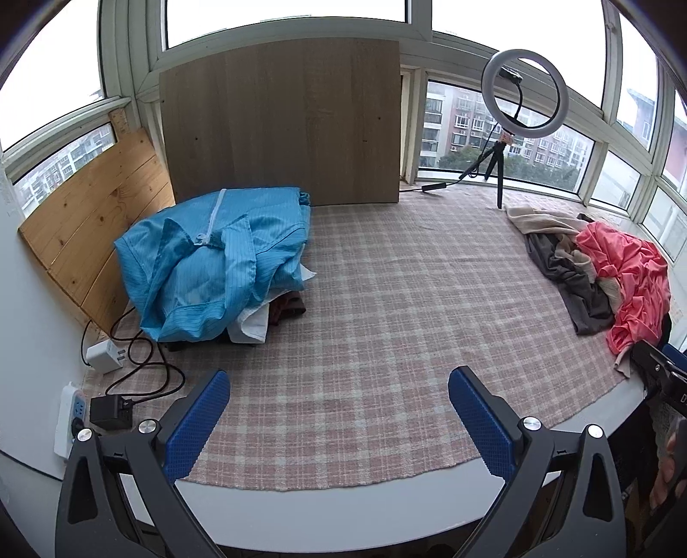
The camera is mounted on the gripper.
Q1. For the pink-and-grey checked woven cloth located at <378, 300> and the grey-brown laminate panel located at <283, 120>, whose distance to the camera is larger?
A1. the grey-brown laminate panel

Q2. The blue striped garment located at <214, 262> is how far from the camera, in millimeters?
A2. about 299 mm

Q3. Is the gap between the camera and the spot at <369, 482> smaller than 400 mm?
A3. yes

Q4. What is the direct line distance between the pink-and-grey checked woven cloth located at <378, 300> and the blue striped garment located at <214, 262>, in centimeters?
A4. about 23.7 cm

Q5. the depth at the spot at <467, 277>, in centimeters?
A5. about 42.4 cm

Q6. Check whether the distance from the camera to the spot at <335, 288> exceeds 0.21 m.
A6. yes

